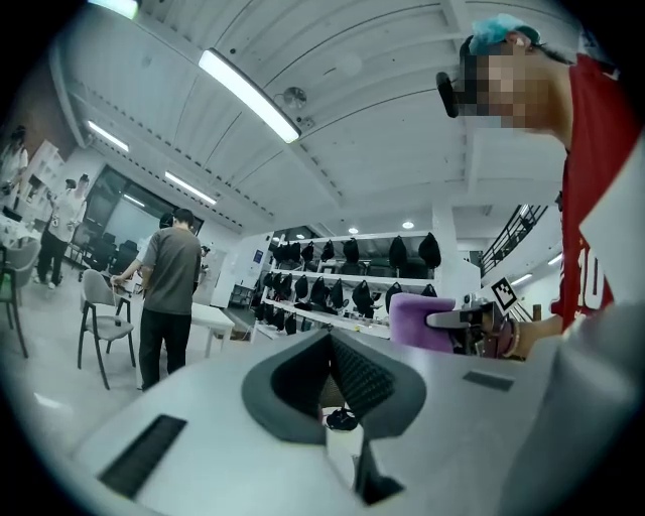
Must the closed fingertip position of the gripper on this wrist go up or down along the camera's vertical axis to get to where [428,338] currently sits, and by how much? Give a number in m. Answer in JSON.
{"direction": "down", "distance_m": 0.087}

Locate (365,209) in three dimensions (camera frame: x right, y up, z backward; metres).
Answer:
(0.615, 0.735, -2.278)

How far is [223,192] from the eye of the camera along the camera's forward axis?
264.8 cm

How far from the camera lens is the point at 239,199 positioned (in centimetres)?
293.3

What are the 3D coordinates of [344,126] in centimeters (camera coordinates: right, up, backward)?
(19.9, 141.6, -135.7)

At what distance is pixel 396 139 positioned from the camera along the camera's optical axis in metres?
1.355

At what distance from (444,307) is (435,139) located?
1.937m

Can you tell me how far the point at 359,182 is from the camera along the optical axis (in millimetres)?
2132

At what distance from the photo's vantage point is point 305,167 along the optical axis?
1786 mm

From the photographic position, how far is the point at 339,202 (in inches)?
96.56

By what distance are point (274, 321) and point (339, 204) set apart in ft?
6.564

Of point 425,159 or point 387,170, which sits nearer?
point 425,159

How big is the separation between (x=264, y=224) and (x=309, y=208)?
151.3 centimetres

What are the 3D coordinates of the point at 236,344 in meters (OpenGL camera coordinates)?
(-1.614, -1.592, -2.290)

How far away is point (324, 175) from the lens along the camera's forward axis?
208.5 cm

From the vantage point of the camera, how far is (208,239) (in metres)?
3.670

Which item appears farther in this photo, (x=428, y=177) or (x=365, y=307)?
(x=428, y=177)

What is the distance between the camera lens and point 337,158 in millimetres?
1803

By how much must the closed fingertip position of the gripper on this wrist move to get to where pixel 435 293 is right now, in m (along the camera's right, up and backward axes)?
(0.768, -0.213, -0.813)

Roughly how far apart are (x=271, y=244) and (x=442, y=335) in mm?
5249

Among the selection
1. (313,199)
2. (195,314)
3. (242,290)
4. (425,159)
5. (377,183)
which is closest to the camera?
(195,314)

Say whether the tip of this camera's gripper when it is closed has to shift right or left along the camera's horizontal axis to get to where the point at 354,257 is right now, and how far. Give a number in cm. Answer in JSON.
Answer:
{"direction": "right", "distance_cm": 26.2}

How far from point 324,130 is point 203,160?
2295 mm

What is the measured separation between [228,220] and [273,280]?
143.41 inches

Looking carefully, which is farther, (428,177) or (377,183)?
(377,183)

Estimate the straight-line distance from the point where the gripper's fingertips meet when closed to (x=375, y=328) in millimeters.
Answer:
1267

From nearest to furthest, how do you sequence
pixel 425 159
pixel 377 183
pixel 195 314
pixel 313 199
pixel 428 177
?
pixel 195 314 → pixel 425 159 → pixel 428 177 → pixel 377 183 → pixel 313 199
